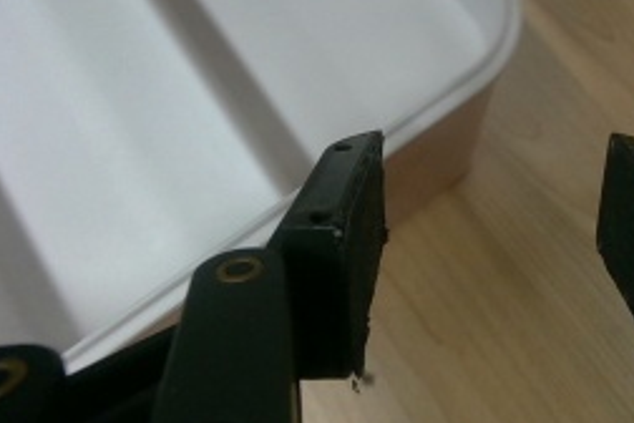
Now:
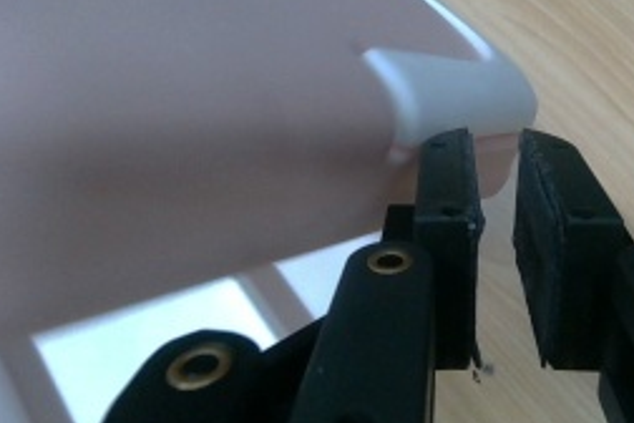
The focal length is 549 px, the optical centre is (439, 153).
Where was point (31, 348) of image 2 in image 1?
hidden
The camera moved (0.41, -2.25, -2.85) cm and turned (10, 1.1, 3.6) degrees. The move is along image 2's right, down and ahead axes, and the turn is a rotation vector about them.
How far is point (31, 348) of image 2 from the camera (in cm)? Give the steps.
Match in image 1: hidden, so can't triangulate
Depth ~ 26.9 cm
